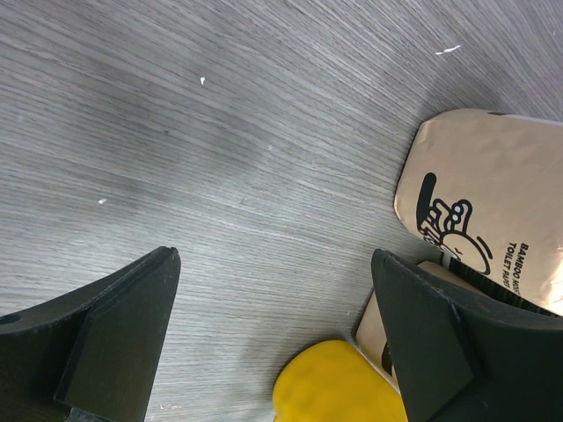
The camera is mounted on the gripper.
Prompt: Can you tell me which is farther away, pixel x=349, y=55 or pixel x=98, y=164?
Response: pixel x=349, y=55

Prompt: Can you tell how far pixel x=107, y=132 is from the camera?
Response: about 148 mm

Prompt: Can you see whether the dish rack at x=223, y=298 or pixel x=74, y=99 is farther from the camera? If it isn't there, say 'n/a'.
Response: n/a

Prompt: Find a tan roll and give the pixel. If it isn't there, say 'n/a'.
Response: x=493, y=202

